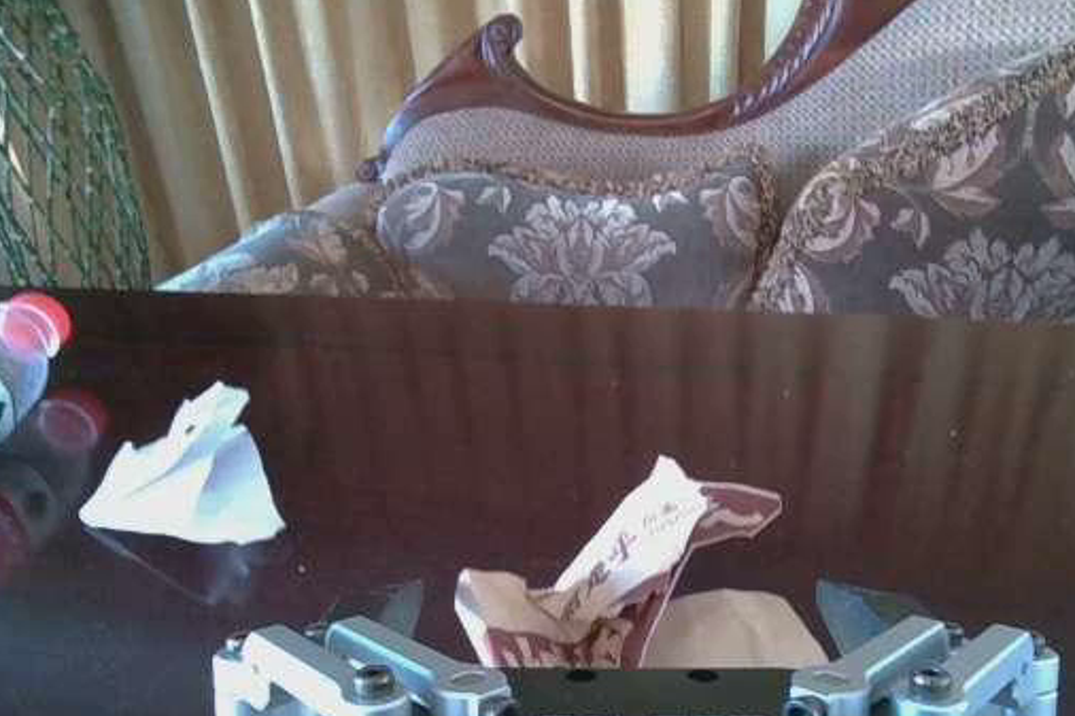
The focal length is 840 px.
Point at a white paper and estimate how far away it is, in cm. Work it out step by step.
Location: (196, 485)
Edges: (85, 504), (257, 456)
Apparent size = sqrt((257 - 85)**2 + (504 - 456)**2) = 179 px
Real size ~ 6.9 cm
Distance from the camera = focal length * real size / apparent size = 840 * 6.9 / 179 = 32.4 cm
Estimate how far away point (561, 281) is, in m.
1.43
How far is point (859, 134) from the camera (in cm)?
142.5
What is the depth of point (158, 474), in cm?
31.6
